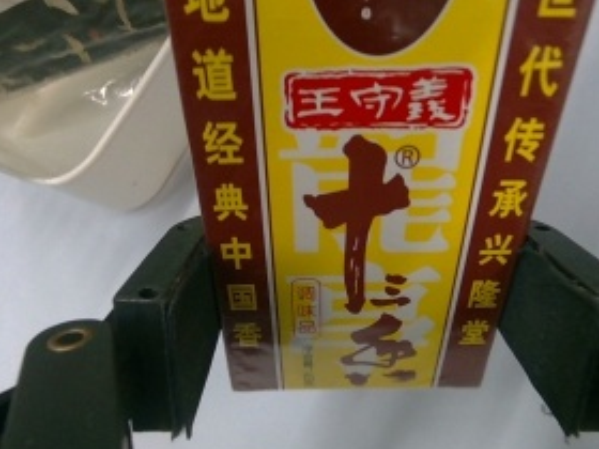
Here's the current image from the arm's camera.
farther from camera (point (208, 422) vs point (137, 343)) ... point (208, 422)
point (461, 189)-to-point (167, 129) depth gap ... 0.13 meters
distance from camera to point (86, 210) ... 0.24 meters
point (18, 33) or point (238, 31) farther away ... point (18, 33)
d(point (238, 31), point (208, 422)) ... 0.16 meters
